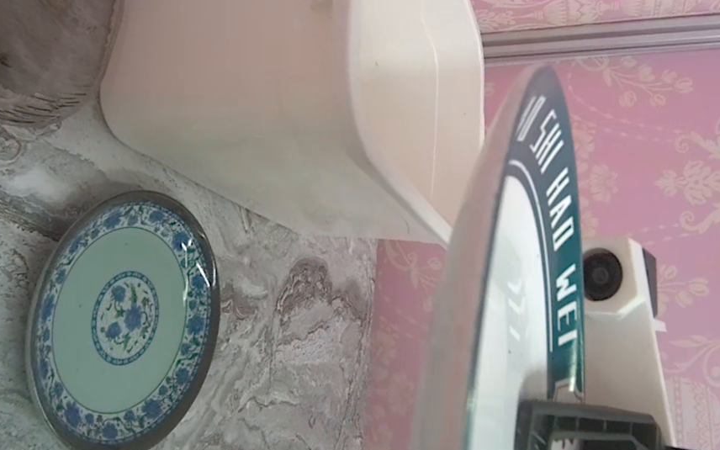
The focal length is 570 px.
Input: Nearer to camera: pixel (686, 430), or pixel (579, 301)?
(A) pixel (686, 430)
(B) pixel (579, 301)
Output: (B)
Input: Nearer to camera: pixel (612, 138), or pixel (226, 41)?
(A) pixel (612, 138)
(B) pixel (226, 41)
Output: (B)
Input: Nearer to camera: pixel (161, 71), or pixel (686, 186)?
(A) pixel (686, 186)
(B) pixel (161, 71)
Output: (B)
Input: Can you tell how far pixel (249, 279) is from the camera?
(A) 51.4 centimeters
(B) 86.9 centimeters
Output: (A)
Input: How far are pixel (579, 301) and pixel (161, 71) from each other?
(A) 26.2 centimeters
(B) 46.9 centimeters
(C) 150.4 centimeters
(D) 84.0 centimeters
Output: (A)
Input: Q: distance between pixel (226, 41) and pixel (249, 279)?
(A) 13.8 centimeters
(B) 41.6 centimeters
(C) 7.9 centimeters
(D) 23.9 centimeters
Output: (D)
Input: dist pixel (612, 138) to pixel (686, 186)?
(A) 11.5 centimeters
(B) 24.1 centimeters
Output: (A)
